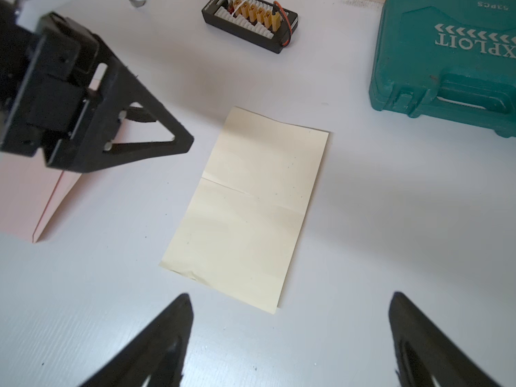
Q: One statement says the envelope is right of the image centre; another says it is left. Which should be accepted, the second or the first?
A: The second
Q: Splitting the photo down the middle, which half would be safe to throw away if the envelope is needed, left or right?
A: Right
